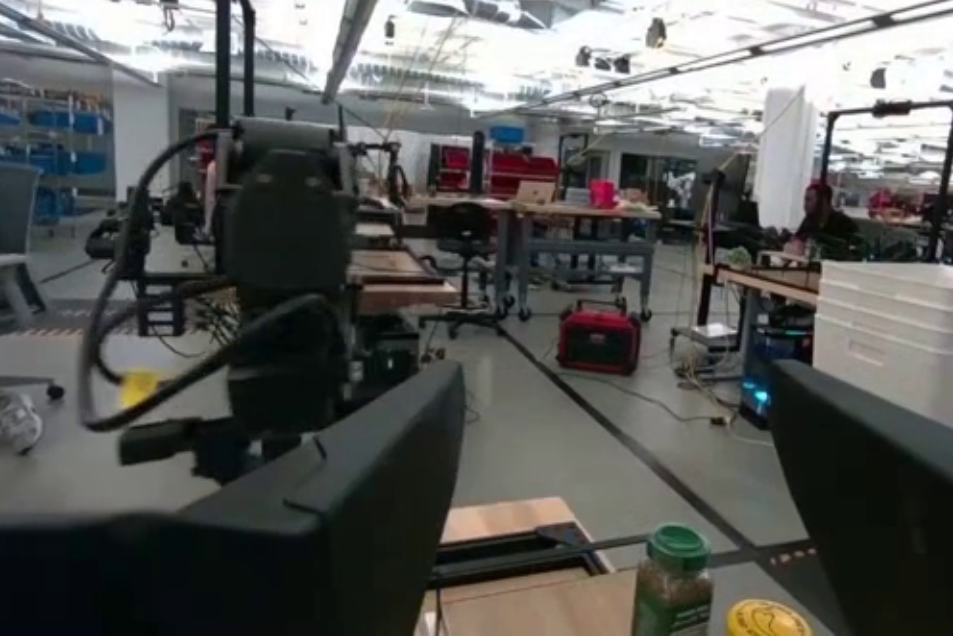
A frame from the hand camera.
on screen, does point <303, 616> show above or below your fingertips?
below
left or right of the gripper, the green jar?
right
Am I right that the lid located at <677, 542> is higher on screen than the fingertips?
no
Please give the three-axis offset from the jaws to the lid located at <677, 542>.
76 mm right, 275 mm down, 259 mm forward
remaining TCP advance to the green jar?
approximately 231 mm
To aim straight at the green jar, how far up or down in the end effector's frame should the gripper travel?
308 mm down
